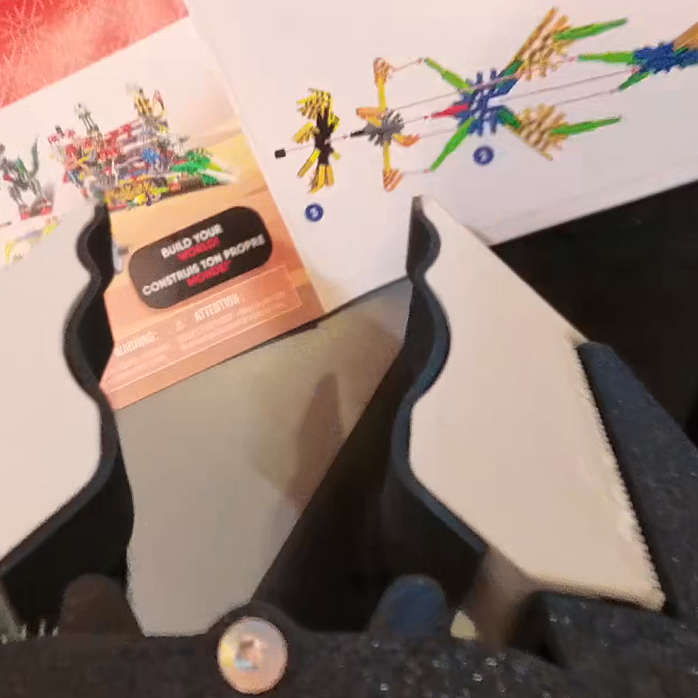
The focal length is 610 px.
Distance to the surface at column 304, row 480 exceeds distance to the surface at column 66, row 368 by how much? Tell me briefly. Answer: 5.6 in more distance.
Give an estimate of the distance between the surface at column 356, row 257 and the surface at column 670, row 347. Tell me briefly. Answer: Best guess: 4.7 in.
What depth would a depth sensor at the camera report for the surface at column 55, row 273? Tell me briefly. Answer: 3.8 in.
